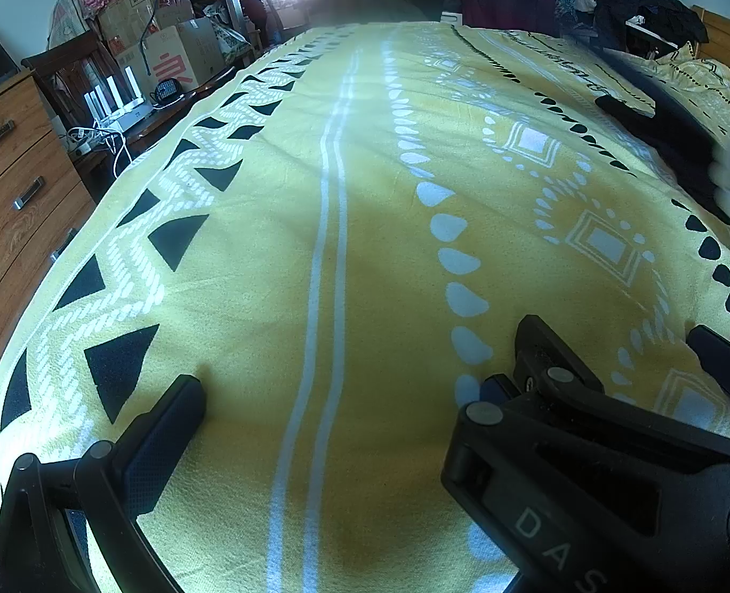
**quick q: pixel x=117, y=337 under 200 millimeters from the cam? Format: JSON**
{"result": true}

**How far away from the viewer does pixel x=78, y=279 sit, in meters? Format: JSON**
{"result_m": 0.123}

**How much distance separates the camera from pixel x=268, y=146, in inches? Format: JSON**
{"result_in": 7.9}

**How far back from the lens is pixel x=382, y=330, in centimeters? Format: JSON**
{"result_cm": 10.4}

